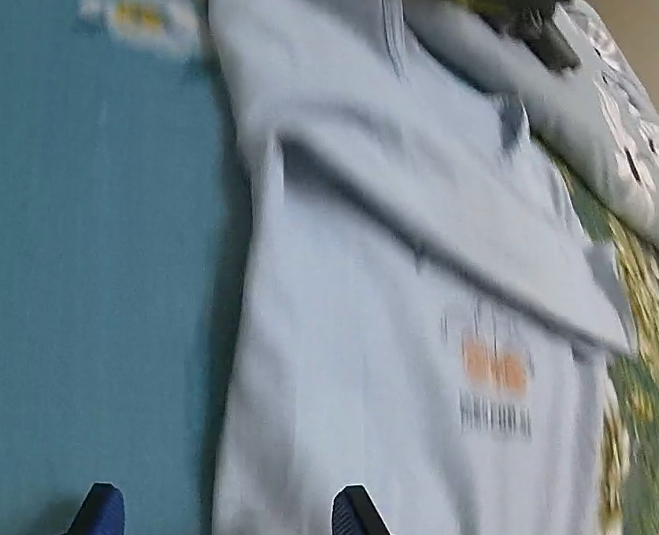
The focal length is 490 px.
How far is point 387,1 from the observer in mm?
338

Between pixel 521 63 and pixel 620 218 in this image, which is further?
pixel 620 218

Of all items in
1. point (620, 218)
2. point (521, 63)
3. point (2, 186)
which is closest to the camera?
point (2, 186)

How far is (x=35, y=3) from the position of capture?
0.596 feet

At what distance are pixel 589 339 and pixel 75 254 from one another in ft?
1.288

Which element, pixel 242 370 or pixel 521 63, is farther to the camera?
pixel 521 63

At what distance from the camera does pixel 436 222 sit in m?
0.290

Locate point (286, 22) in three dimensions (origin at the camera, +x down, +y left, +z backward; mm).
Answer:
(-144, 18, -258)

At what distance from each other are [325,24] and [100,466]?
0.932 ft

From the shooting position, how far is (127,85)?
19.9cm

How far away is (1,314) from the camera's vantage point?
135mm

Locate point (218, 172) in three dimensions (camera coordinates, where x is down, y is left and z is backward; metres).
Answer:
(-0.044, 0.049, -0.214)

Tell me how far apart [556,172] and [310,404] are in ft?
1.235

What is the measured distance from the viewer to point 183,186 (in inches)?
7.90

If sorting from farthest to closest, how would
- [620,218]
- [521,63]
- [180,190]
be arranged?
[620,218]
[521,63]
[180,190]

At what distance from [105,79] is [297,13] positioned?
0.133 metres

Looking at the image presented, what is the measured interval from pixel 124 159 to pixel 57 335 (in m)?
0.081

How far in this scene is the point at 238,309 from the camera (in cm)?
19.7

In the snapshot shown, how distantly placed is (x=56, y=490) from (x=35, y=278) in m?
0.075

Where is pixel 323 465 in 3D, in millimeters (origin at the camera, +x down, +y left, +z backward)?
(79, 0, -183)

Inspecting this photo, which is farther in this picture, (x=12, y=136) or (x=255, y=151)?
(x=255, y=151)

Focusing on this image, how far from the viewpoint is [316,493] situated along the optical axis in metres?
0.176

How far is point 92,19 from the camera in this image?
0.653 feet
